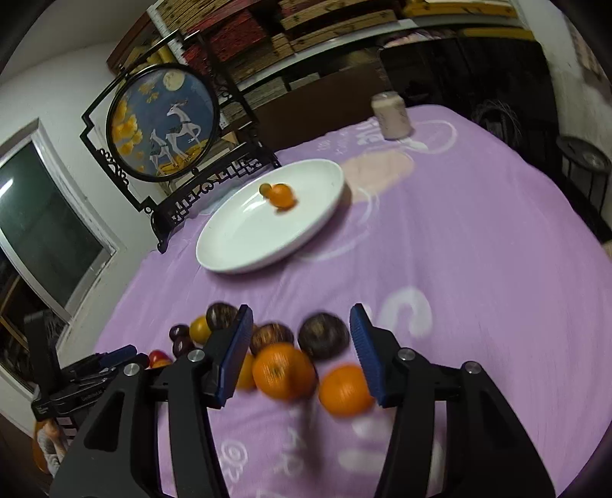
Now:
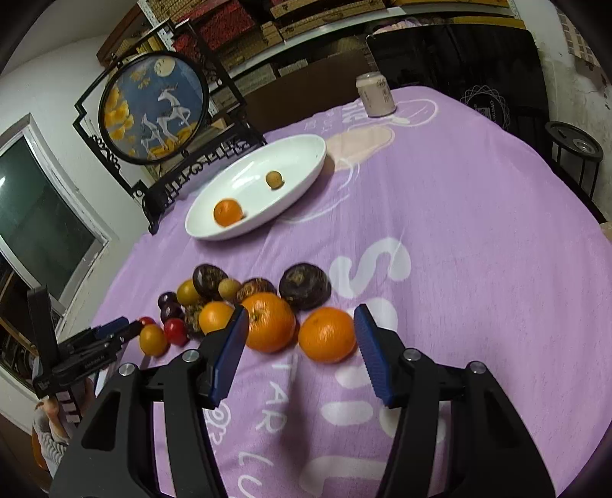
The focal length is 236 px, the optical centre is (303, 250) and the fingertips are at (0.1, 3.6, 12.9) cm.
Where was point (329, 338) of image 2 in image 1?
[349, 393]
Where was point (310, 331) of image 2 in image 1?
[330, 386]
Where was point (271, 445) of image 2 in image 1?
[288, 485]
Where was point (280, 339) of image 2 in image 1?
[299, 389]
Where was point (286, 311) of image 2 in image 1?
[305, 363]
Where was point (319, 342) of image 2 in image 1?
[338, 397]
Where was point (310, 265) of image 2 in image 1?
[329, 316]
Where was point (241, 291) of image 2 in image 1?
[257, 336]
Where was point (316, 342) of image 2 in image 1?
[335, 396]
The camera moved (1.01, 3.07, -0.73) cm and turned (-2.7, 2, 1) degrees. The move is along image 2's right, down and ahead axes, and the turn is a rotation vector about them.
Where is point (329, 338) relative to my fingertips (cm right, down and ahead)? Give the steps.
Same point in image 1: (349, 393)
Lens distortion: too large to triangulate
Estimated depth: about 13.2 cm
Right of the camera: about 1.6 cm
Down from the camera: about 5.2 cm
Offset = (right, down, depth) - fingertips = (1.6, 5.2, 13.2) - (0.1, 3.6, 12.9) = (1.5, 1.6, 0.3) cm
If I closed now, would that point be between the fingertips? maybe
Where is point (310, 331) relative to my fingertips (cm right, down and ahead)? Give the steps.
Same point in image 1: (330, 386)
Lens distortion: too large to triangulate
Estimated depth: about 14.0 cm
Right of the camera: about 0.5 cm
Down from the camera: about 5.0 cm
Offset = (right, down, depth) - fingertips = (0.5, 5.0, 14.0) - (0.1, 3.6, 12.9) = (0.4, 1.4, 1.1) cm
If I closed now, would that point be between the fingertips? maybe
